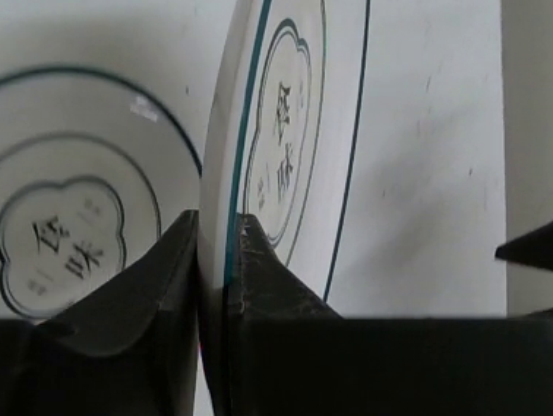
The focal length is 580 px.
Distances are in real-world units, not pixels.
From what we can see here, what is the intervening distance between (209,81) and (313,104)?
0.519 feet

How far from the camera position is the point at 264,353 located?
34mm

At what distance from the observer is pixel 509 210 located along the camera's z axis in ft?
2.417

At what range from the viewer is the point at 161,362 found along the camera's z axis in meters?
0.072

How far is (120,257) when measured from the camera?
1.067ft

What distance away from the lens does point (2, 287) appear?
0.911ft

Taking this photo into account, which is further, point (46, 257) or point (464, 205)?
point (464, 205)

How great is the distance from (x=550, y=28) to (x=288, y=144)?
0.611m

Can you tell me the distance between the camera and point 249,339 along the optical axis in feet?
0.115

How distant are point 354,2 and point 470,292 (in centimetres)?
51.7

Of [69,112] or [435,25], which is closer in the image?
[69,112]

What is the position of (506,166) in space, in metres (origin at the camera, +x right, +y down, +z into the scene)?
(0.300, -0.056, 0.766)

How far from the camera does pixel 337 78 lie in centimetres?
22.4

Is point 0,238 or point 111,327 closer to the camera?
point 111,327

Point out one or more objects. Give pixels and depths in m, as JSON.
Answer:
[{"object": "flat plate", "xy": [31, 214], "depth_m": 0.282}, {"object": "held plate", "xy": [294, 68], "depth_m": 0.182}]

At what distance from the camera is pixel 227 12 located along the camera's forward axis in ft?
1.158

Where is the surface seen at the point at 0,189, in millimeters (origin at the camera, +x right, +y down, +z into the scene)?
(-133, -9, 269)

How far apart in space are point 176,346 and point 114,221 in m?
0.246
